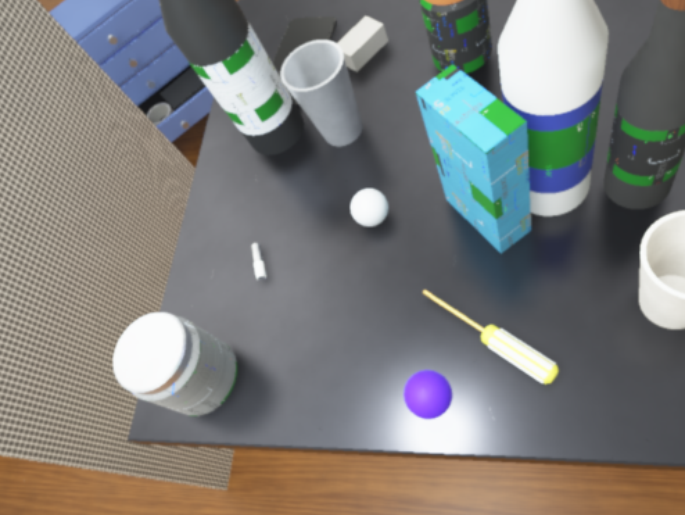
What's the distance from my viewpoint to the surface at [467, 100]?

16.7 inches

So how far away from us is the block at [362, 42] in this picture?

27.4 inches

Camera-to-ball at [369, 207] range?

22.3 inches

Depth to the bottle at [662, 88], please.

15.2 inches

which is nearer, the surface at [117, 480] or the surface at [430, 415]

the surface at [430, 415]

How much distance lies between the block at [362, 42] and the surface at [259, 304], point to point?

14.0 inches

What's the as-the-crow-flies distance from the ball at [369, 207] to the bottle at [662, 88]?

11.0 inches

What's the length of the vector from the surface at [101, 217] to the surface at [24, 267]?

7.5 inches

